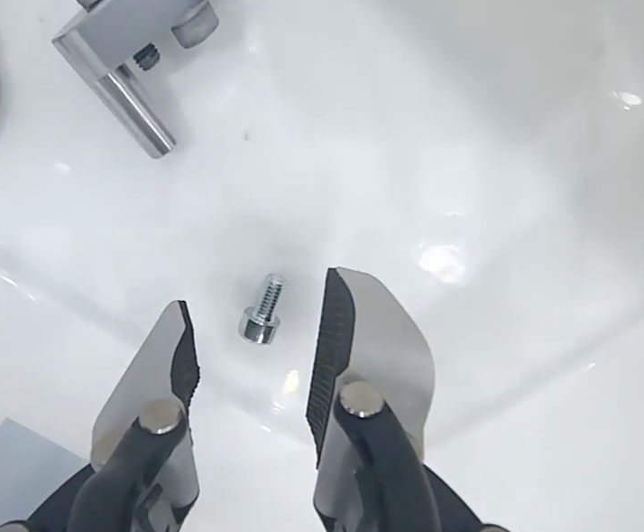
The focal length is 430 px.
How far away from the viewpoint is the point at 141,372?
0.09m

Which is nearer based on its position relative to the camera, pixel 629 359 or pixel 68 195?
pixel 68 195

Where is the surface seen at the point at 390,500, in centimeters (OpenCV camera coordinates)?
(1.1, 3.8, 7.0)

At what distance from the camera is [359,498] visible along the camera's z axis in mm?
77

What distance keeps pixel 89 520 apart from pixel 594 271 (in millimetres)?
149

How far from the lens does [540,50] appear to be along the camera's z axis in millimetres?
109

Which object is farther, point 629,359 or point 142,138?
point 629,359

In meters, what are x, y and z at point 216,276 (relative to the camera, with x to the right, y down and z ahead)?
(-0.036, 0.005, 0.145)

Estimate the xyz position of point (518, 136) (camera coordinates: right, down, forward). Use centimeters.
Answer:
(5.2, -3.4, 12.0)

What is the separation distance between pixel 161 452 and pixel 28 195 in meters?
0.10

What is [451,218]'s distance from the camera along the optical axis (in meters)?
0.13

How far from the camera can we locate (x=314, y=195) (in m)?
0.13

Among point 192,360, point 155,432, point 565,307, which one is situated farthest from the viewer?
point 565,307

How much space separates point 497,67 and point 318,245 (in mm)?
68

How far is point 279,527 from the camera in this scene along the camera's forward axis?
21.8 cm

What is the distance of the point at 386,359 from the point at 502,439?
0.12 meters

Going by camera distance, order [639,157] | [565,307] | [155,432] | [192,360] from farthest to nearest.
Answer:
[565,307] > [639,157] > [192,360] > [155,432]

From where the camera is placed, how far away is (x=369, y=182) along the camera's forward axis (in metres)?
0.13

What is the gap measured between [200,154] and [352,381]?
0.08m

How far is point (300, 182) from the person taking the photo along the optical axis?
0.13m

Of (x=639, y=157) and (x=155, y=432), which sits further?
(x=639, y=157)

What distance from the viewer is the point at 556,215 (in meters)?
0.13
